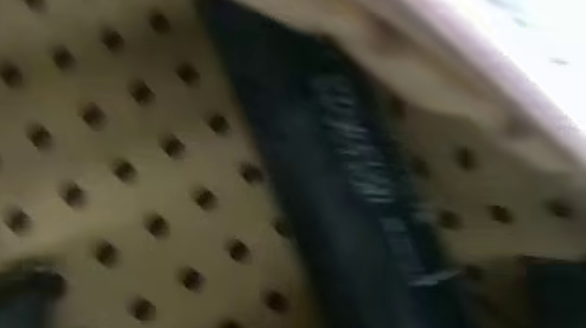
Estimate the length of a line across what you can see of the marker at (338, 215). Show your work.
True size ≈ 1.7 cm
Edges: (291, 235), (412, 187)
Size in the image = √((412 − 291)² + (235 − 187)²) = 130 px
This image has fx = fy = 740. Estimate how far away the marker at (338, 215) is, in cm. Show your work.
Depth = focal length × true size ÷ size in the image = 740 × 1.7 ÷ 130 = 9.7 cm
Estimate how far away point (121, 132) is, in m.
0.11
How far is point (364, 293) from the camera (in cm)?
9.2
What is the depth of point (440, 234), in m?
0.10
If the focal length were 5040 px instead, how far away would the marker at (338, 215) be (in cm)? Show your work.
Depth = focal length × true size ÷ size in the image = 5040 × 1.7 ÷ 130 = 65.9 cm
